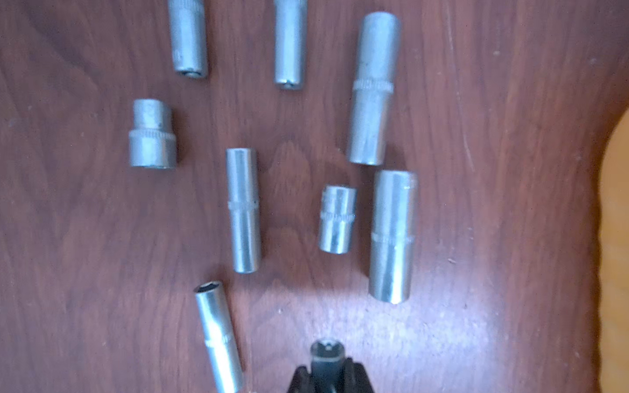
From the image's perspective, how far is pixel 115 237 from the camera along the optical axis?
0.443ft

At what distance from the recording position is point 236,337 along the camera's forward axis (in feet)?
0.453

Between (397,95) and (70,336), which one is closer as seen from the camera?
(397,95)

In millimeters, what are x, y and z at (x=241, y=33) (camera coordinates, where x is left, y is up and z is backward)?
(28, 59, -118)

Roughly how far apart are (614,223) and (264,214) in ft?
0.445

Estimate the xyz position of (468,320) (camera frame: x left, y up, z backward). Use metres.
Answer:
(-0.070, -0.053, -0.128)

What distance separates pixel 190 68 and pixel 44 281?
0.115m

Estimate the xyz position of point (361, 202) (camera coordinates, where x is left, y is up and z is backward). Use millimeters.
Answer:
(-20, -3, -124)

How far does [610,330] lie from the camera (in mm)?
110

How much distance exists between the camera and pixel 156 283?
0.137 m

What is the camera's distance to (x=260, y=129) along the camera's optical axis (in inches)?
4.83

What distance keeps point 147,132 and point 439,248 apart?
125 mm

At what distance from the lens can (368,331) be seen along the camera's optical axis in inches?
5.21

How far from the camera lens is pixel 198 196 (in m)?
0.129

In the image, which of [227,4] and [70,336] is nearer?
[227,4]

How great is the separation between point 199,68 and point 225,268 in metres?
0.077

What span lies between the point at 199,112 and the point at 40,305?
4.46 inches

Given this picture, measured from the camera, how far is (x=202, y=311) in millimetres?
125

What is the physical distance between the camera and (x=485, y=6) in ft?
0.359

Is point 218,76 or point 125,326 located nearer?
point 218,76
